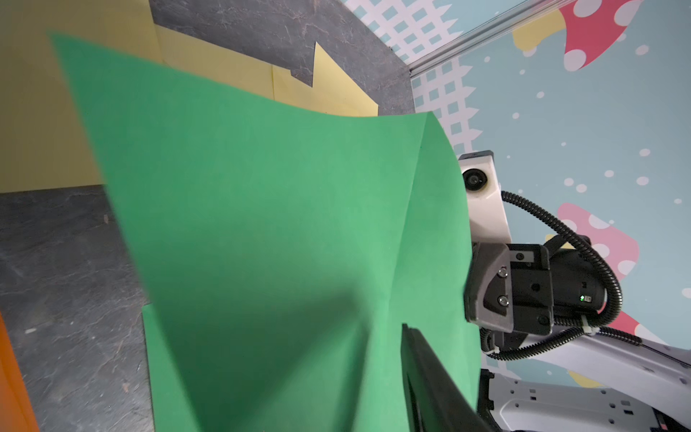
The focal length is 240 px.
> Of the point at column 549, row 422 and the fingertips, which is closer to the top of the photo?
The fingertips
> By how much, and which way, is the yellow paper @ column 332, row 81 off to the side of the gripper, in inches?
1.1 in left
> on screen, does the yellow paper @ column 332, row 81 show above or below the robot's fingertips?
Above
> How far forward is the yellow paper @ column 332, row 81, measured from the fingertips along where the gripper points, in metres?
Roughly 0.399 m
